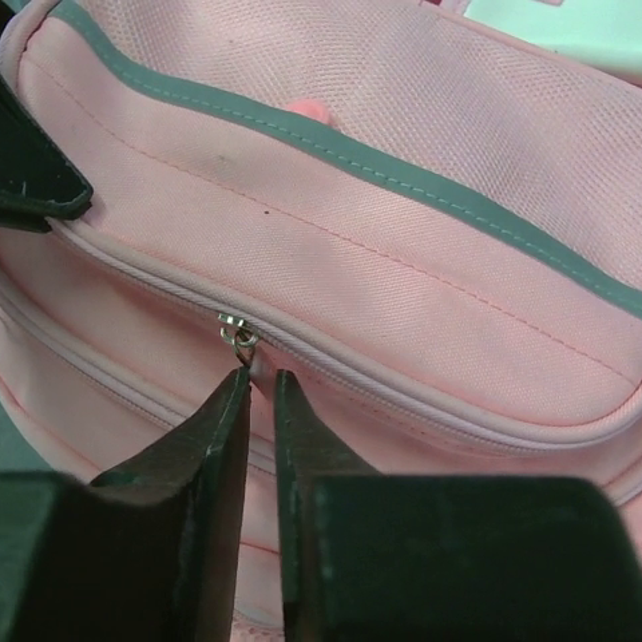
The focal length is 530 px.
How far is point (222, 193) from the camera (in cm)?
15.3
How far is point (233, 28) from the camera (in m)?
0.172
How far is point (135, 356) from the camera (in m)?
0.160
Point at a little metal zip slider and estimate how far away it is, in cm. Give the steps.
Pixel: (237, 333)
Endpoints: (218, 316), (255, 353)
Apparent size = sqrt((255 - 218)**2 + (353 - 316)**2) = 52 px
True size ~ 1.5 cm
Distance = focal length * true size / apparent size = 530 * 1.5 / 52 = 15.3 cm
